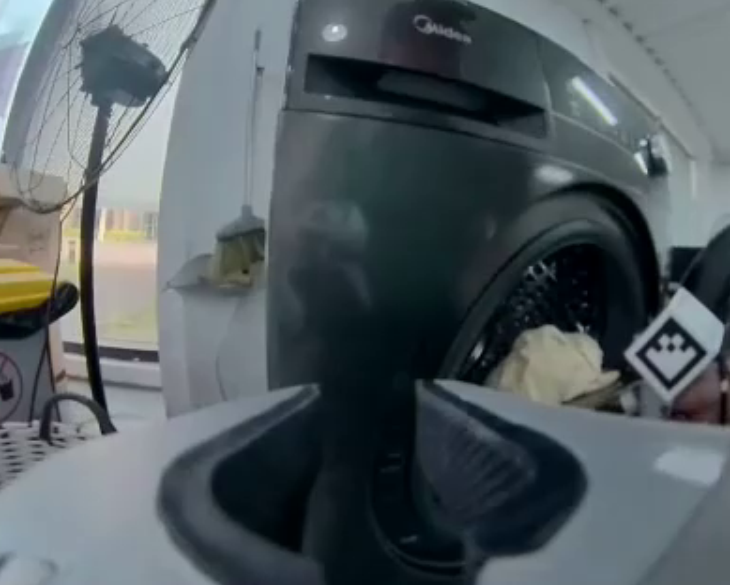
Where in the image can you see the washing machine? -> <385, 203>
Please estimate how far the point at <451, 242> lies from the point at <580, 216>. Give it in cm. Tell me briefly. -> Close to 16.0 cm.
